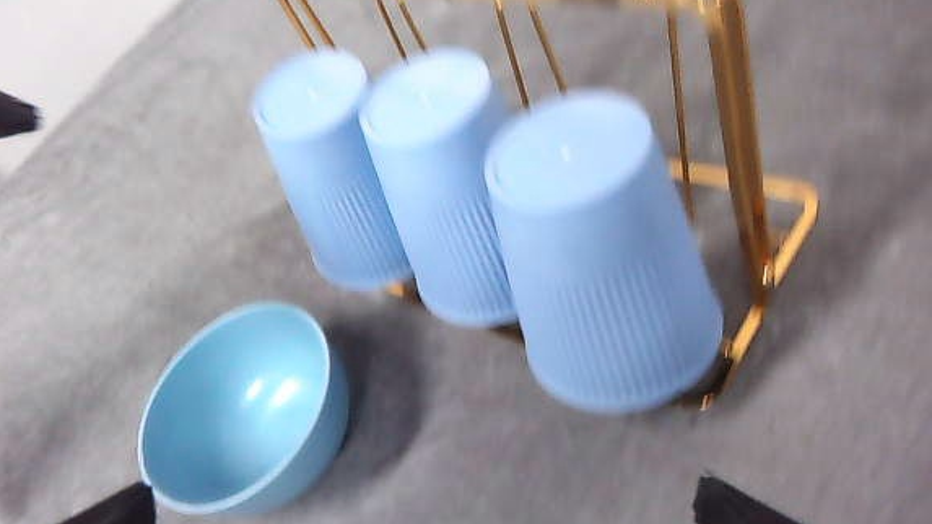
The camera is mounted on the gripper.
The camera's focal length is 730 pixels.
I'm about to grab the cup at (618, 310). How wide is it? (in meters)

My estimate is 0.064 m.

